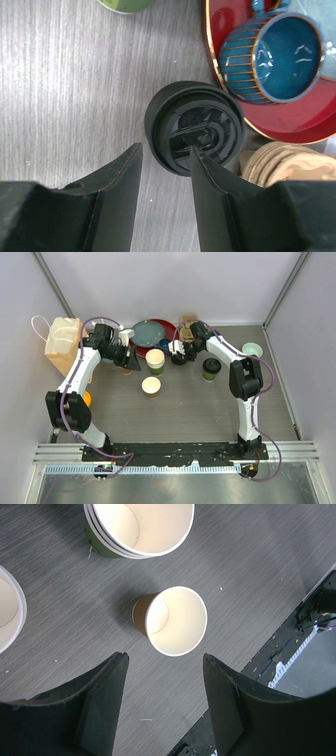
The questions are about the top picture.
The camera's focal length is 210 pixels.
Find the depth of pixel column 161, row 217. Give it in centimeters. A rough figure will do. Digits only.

24

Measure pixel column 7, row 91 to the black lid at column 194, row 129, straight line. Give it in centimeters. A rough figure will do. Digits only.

16

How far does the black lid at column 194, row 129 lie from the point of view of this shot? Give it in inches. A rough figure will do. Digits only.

6

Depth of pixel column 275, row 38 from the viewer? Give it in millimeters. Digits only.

208

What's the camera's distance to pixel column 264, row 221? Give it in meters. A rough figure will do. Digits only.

0.04

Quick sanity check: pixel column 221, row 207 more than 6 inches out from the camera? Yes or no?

no

